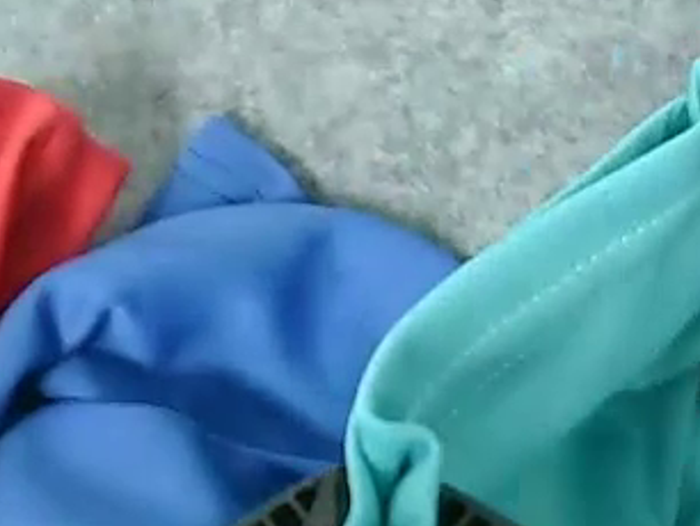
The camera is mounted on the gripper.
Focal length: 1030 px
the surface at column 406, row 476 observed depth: 12.5 cm
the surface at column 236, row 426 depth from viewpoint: 25.3 cm
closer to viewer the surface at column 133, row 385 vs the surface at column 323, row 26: the surface at column 133, row 385
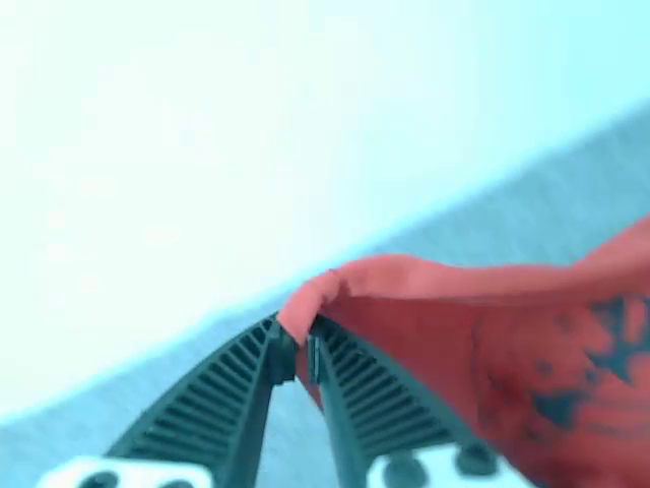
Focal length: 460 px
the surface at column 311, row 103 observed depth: 45.2 cm
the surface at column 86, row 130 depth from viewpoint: 41.5 cm
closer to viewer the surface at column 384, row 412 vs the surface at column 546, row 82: the surface at column 384, row 412
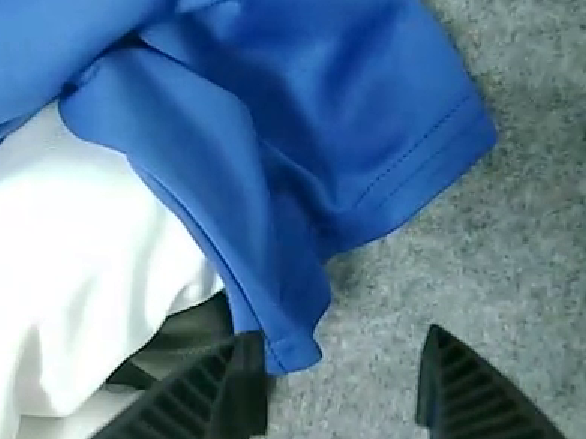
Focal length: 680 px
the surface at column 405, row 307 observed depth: 23.6 cm
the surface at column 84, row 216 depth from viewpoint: 17.6 cm
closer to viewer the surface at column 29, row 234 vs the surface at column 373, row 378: the surface at column 29, row 234
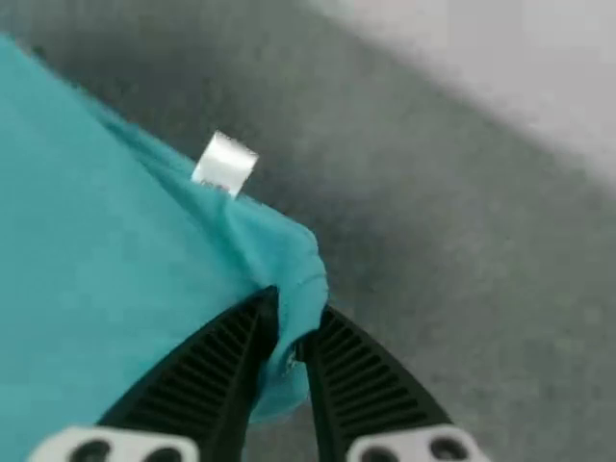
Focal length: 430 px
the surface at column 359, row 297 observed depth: 36.7 cm
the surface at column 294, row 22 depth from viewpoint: 40.8 cm
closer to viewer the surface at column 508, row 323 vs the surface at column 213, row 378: the surface at column 213, row 378
